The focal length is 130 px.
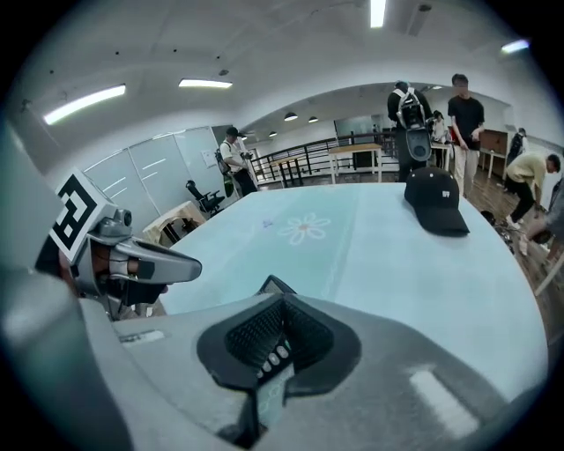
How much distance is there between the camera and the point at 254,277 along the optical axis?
27.8cm

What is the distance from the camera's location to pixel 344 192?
1.734ft

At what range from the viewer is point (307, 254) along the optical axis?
297 millimetres

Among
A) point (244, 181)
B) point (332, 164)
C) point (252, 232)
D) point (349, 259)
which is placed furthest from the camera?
point (332, 164)

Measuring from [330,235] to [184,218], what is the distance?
118.73 inches

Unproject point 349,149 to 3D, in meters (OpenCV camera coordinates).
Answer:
(1.266, -1.500, 2.215)

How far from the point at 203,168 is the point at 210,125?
4.289 ft

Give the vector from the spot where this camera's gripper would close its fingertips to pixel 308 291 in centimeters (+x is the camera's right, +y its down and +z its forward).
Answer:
(5.1, 6.1, 11.3)

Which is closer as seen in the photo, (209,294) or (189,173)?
(209,294)

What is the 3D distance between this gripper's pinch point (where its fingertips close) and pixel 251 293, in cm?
16.9

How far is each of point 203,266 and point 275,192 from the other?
1.859ft

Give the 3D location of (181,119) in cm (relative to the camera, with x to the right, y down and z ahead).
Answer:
(-247.4, -260.6, 221.9)

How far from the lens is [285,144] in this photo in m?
6.475

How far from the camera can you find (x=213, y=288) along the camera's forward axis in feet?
0.898

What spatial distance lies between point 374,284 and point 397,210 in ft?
0.893

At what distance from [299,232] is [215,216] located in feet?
1.902

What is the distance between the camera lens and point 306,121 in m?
5.490

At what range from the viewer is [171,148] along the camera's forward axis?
2190mm

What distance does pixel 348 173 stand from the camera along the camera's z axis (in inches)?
124.27

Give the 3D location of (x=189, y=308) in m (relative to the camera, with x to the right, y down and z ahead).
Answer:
(-0.212, 0.184, 0.232)

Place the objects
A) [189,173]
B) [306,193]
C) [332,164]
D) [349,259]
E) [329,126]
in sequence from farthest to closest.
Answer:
1. [329,126]
2. [189,173]
3. [332,164]
4. [306,193]
5. [349,259]

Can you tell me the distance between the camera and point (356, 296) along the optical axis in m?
0.184

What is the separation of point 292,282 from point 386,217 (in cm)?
31.2

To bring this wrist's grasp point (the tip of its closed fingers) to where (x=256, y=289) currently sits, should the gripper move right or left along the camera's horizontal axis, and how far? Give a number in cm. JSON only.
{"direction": "left", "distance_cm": 4.8}

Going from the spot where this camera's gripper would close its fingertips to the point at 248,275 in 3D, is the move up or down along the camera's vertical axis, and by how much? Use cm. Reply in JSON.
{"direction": "down", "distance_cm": 5.8}

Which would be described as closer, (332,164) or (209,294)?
(209,294)
